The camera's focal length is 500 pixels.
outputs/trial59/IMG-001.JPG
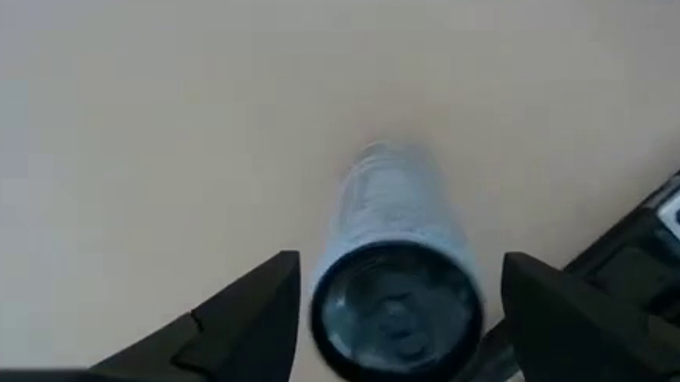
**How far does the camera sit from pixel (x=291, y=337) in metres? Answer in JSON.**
{"estimate_m": 0.098}

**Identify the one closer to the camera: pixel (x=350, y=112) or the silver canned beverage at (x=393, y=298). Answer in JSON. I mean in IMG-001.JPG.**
{"estimate": "silver canned beverage at (x=393, y=298)"}

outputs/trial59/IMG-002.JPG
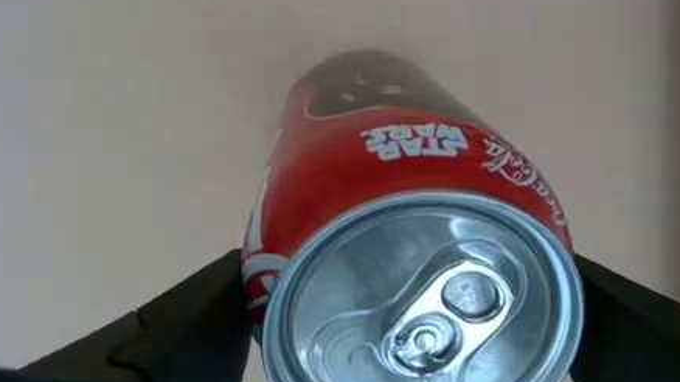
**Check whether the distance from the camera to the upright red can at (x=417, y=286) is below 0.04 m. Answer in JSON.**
{"estimate": false}

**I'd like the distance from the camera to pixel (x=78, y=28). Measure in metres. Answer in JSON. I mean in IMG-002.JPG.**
{"estimate_m": 0.174}

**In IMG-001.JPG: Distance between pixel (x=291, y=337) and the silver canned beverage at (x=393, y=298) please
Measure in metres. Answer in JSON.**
{"estimate_m": 0.051}

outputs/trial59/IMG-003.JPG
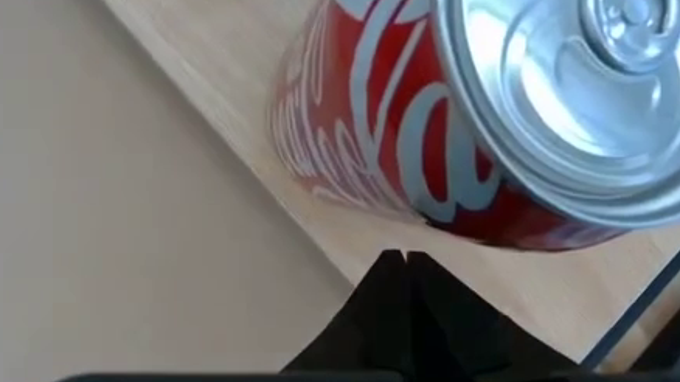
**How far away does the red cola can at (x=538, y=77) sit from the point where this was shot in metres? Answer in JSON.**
{"estimate_m": 0.058}

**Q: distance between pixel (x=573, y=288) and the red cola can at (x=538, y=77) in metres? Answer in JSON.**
{"estimate_m": 0.175}

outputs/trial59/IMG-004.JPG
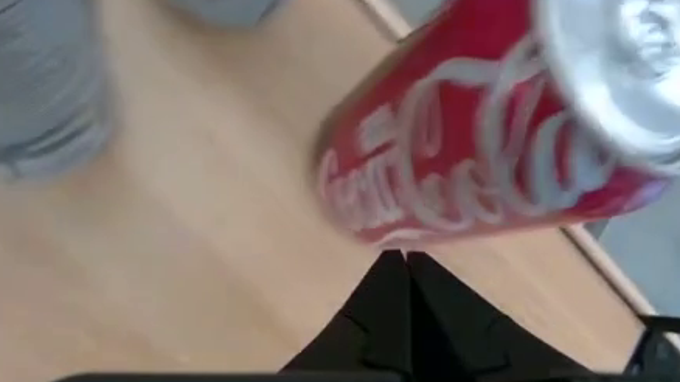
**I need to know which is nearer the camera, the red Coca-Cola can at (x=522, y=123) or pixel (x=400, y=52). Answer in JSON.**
{"estimate": "red Coca-Cola can at (x=522, y=123)"}

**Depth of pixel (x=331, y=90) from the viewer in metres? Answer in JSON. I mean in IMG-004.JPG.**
{"estimate_m": 0.202}

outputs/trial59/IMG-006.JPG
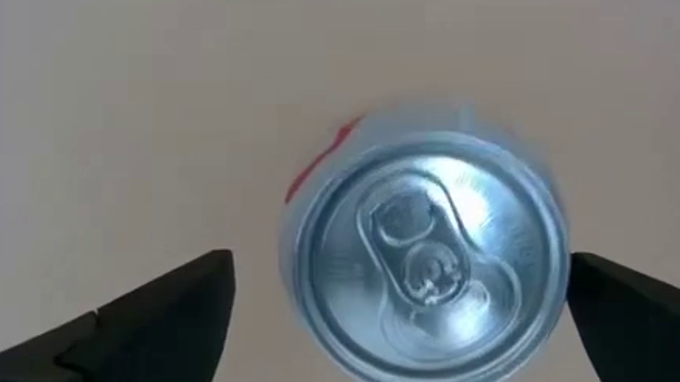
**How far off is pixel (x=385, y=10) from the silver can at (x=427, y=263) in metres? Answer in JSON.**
{"estimate_m": 0.141}

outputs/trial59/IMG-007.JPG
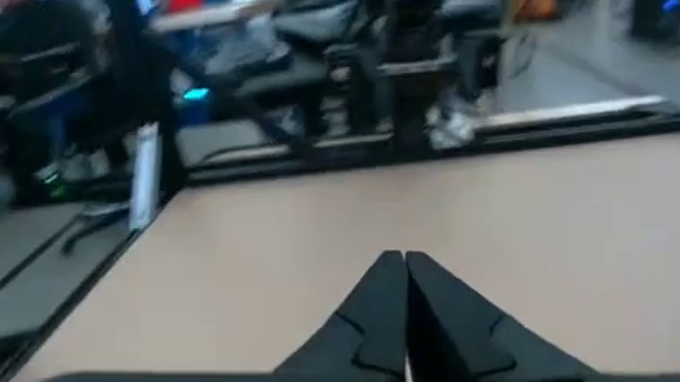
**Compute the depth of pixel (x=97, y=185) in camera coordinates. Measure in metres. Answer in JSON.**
{"estimate_m": 0.814}

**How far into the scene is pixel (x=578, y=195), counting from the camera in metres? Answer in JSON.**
{"estimate_m": 0.564}

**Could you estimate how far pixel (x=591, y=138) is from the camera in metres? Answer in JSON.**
{"estimate_m": 0.690}

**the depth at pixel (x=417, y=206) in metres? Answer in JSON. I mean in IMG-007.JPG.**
{"estimate_m": 0.604}

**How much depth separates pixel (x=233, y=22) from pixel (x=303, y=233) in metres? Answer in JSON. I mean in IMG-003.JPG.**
{"estimate_m": 0.039}

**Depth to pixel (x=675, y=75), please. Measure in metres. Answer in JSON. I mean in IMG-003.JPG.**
{"estimate_m": 0.065}

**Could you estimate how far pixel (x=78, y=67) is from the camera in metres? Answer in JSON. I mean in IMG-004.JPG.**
{"estimate_m": 0.110}

